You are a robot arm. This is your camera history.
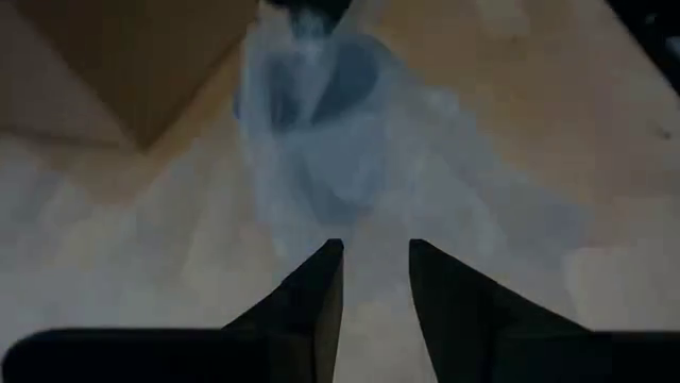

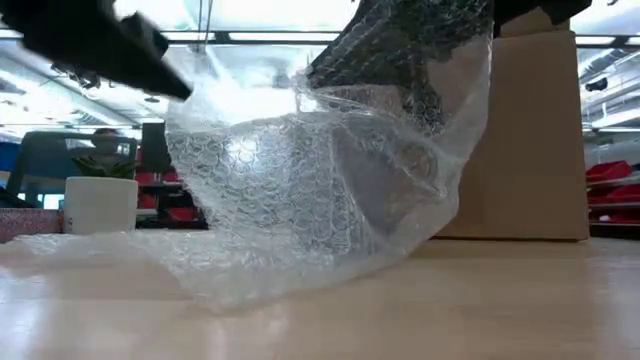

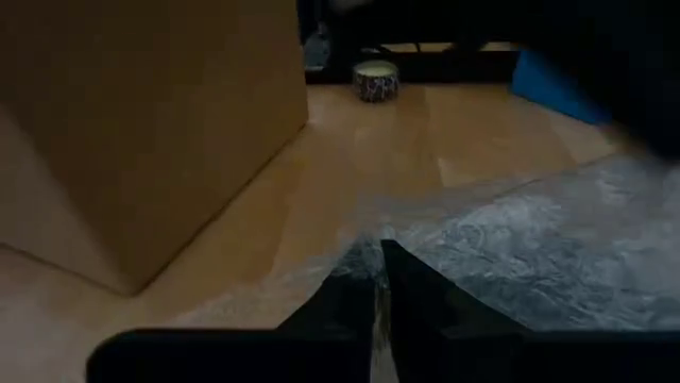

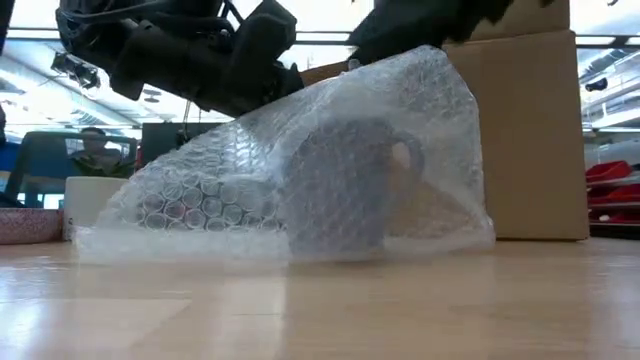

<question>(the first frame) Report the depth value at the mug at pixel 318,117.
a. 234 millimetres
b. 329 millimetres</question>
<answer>b.</answer>
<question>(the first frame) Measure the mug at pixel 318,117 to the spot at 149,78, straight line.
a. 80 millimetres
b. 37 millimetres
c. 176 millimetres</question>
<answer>c.</answer>
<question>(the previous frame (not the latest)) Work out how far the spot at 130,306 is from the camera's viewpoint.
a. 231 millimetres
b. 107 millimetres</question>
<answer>a.</answer>
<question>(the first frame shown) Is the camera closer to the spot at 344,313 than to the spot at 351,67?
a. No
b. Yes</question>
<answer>b.</answer>
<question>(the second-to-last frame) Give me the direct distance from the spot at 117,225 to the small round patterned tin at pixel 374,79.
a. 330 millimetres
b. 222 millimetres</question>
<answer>a.</answer>
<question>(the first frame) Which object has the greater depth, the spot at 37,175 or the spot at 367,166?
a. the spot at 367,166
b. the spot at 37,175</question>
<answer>b.</answer>
